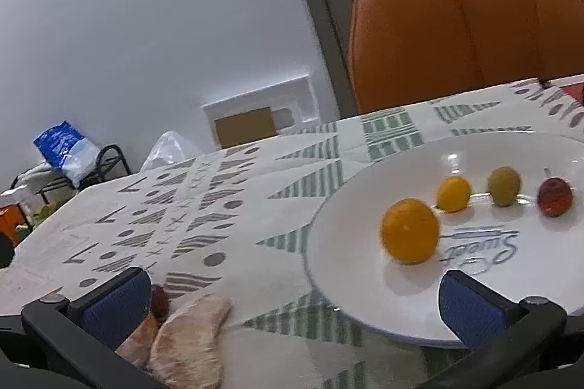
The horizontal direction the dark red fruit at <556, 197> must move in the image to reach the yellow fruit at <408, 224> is left.
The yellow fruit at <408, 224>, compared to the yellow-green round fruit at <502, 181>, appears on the left side in the image.
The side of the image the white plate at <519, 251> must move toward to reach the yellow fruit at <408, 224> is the left.
